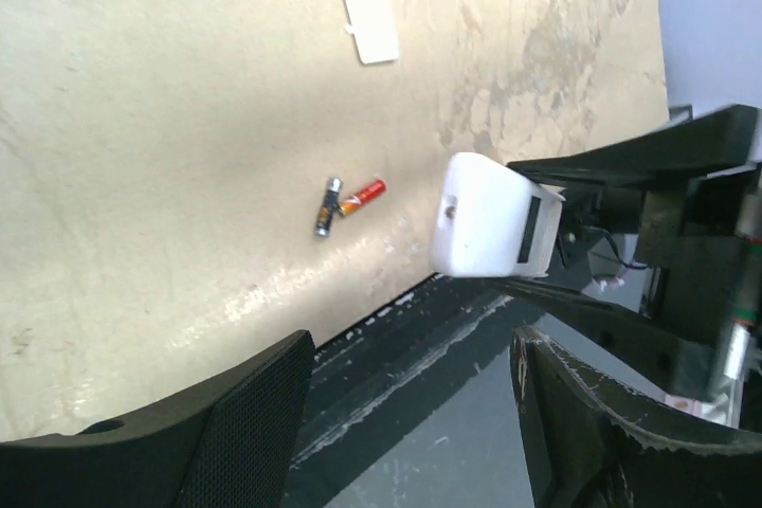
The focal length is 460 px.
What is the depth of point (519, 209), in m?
0.228
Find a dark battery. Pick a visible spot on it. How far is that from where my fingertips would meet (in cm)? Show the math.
Where the fingertips would meet: at (417, 333), depth ≈ 14.8 cm
Dark battery: at (333, 187), depth ≈ 32.2 cm
Ahead = object depth - fingertip depth = 32.2 - 14.8 = 17.4 cm
Right of the fingertips ≈ -6.9 cm
Down from the fingertips ≈ -7.4 cm
Distance = sqrt(ahead^2 + right^2 + down^2) = sqrt(17.4^2 + (-6.9)^2 + (-7.4)^2) = 20.1 cm
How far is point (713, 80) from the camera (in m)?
0.672
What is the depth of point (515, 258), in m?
0.238
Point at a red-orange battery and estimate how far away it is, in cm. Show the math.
Position in the image: (374, 189)
Edge pixels: (339, 212), (384, 183)
Size in pixels = sqrt((384 - 339)^2 + (212 - 183)^2) = 54 px
Actual size ≈ 4.2 cm
Depth = focal length * actual size / size in pixels = 460 * 4.2 / 54 = 35.8 cm
